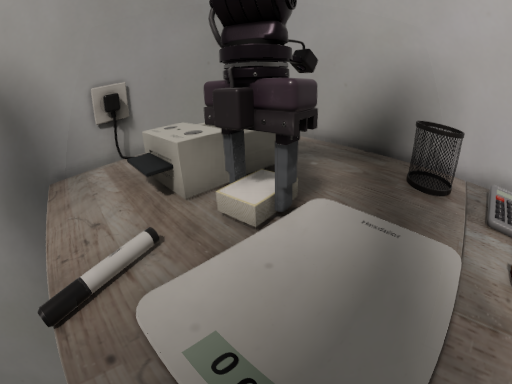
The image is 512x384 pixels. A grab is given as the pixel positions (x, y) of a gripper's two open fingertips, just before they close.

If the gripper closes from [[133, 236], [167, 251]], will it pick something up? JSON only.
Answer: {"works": false, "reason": "off_balance"}

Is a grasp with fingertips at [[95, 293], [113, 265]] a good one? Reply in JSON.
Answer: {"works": false, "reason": "too_narrow"}

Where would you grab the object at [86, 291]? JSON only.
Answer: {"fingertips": [[89, 264], [130, 289]]}

